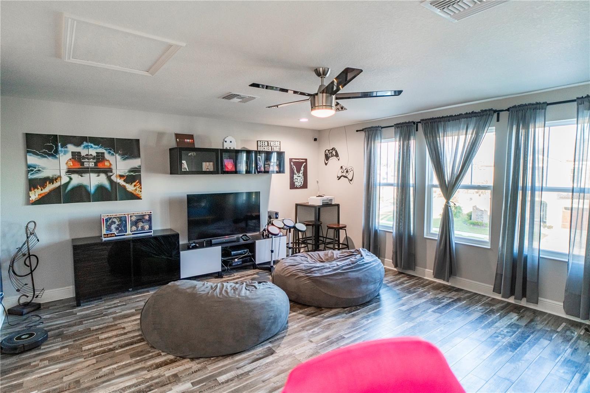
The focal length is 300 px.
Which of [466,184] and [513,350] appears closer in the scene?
[513,350]

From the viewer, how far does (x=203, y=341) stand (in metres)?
2.70

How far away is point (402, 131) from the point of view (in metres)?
4.93

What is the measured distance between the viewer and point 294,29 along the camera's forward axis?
1949mm

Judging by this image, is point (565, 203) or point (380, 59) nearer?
point (380, 59)

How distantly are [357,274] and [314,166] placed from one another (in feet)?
10.9

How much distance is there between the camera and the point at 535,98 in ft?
11.8

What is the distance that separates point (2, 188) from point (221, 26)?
3665 mm

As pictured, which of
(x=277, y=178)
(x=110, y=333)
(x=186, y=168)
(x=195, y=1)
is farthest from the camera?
(x=277, y=178)

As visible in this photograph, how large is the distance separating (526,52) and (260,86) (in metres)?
2.14

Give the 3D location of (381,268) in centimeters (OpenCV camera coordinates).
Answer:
(117, 99, 408)

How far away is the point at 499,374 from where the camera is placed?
2498 millimetres

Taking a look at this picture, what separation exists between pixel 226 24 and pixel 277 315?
2544 mm

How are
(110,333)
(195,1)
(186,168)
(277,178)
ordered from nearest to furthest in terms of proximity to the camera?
(195,1), (110,333), (186,168), (277,178)

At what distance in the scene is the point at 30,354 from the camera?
2748 millimetres

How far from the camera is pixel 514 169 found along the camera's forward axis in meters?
3.71

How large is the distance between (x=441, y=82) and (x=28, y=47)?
3.64 m

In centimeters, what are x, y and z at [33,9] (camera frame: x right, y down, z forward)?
(-149, -107, 171)

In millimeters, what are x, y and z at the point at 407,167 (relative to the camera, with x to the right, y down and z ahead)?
(1829, -470, 4867)

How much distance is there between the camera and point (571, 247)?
3.35 meters

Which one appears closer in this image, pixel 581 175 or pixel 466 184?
pixel 581 175

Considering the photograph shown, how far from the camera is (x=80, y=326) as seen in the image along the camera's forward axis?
325cm

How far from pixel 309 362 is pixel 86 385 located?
7.76ft
